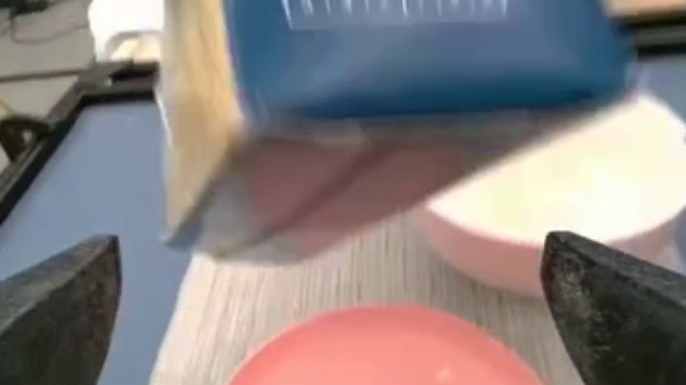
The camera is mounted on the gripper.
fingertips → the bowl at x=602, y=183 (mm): 375
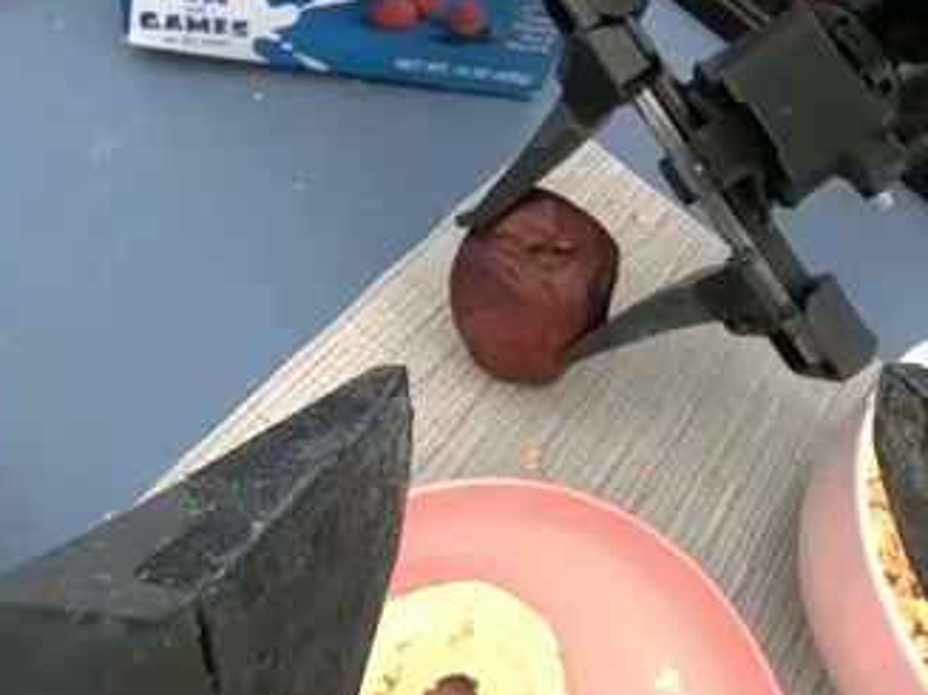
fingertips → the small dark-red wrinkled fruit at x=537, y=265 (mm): 217
